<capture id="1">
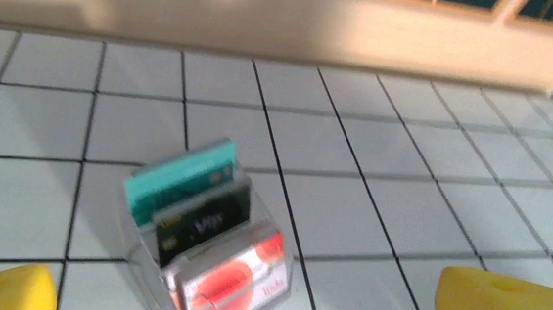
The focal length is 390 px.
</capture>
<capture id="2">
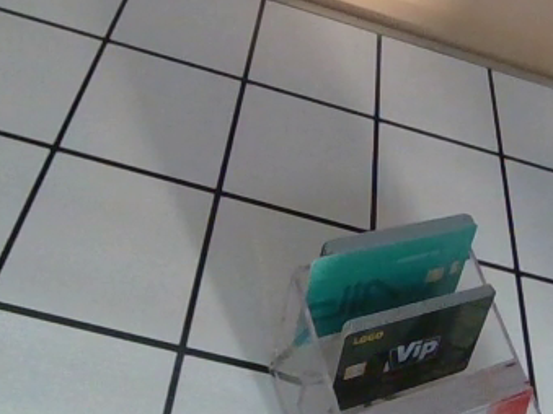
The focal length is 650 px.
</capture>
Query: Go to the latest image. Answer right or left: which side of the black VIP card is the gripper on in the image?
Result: Left.
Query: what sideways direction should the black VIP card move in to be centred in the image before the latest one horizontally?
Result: Right.
